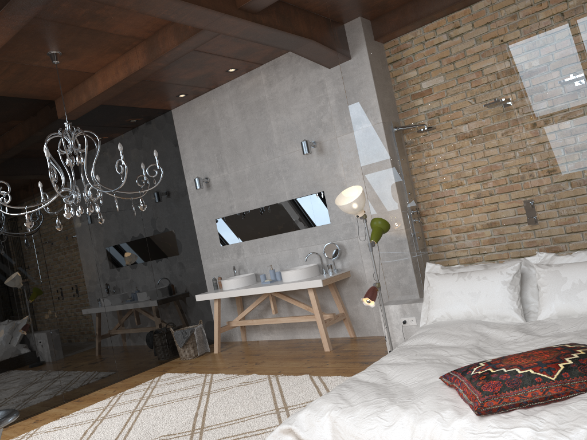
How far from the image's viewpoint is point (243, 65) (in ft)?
19.7

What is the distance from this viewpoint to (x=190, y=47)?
183 inches

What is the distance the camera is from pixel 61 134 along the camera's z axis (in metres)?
4.62

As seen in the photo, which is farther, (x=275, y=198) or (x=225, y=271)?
(x=225, y=271)

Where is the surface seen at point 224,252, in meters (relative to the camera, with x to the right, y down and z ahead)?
(-0.94, 0.44, 6.90)

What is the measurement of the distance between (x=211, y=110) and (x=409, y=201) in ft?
11.0

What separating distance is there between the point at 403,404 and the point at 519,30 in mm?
2938

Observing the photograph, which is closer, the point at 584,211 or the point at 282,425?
the point at 282,425

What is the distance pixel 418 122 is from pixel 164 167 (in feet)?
12.7

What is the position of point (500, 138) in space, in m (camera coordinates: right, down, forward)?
(1.62, -0.63, 3.97)

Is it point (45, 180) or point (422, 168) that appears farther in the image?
point (45, 180)

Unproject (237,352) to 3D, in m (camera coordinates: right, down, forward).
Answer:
(-0.69, 1.62, 6.21)

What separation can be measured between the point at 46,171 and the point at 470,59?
455cm

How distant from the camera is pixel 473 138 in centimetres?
410

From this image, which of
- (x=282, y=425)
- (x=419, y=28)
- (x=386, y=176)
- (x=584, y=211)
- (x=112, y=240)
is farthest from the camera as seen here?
(x=112, y=240)

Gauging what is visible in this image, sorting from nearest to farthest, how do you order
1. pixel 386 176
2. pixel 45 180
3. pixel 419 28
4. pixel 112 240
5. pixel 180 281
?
pixel 419 28 → pixel 386 176 → pixel 45 180 → pixel 112 240 → pixel 180 281

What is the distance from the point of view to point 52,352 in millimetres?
5404

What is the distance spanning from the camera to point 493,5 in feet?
12.8

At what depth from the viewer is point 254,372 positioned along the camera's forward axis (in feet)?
16.7

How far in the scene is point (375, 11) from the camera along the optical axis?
4500 mm

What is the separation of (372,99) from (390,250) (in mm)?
1381

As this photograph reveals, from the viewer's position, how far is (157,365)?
20.8ft

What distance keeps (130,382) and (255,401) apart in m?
2.26
